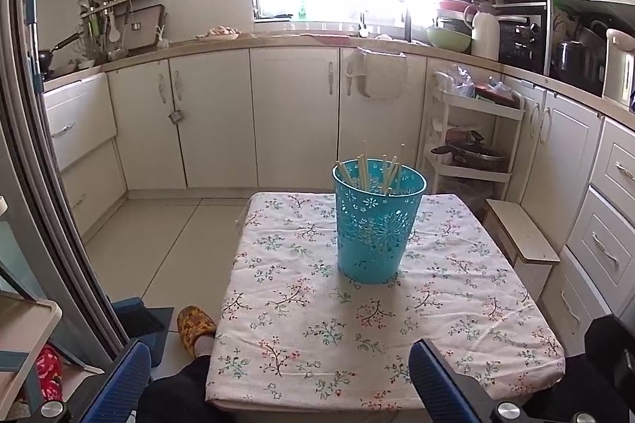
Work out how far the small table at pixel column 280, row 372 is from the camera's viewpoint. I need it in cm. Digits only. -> 35.9
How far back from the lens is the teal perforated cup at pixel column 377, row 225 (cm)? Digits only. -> 41.0
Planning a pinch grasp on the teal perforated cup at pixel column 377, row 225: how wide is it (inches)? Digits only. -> 4.5
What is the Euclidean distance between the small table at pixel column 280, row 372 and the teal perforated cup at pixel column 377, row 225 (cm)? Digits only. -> 22.4
